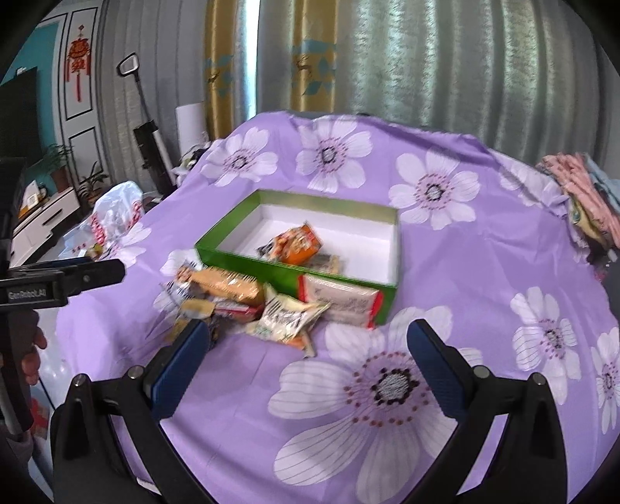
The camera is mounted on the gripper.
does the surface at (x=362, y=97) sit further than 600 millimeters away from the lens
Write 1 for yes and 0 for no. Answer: 1
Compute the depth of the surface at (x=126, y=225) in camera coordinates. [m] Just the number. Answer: 0.687
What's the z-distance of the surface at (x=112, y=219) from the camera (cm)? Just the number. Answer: 61.9
